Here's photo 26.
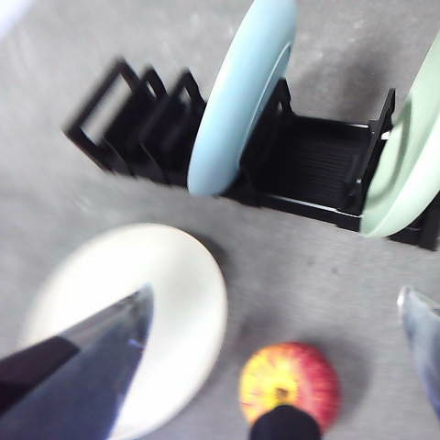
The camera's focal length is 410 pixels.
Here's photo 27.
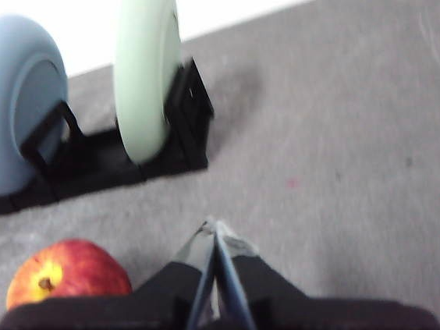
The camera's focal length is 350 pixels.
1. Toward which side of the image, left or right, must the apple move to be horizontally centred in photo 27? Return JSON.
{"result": "right"}
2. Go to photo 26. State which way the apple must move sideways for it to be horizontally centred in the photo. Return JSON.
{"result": "left"}
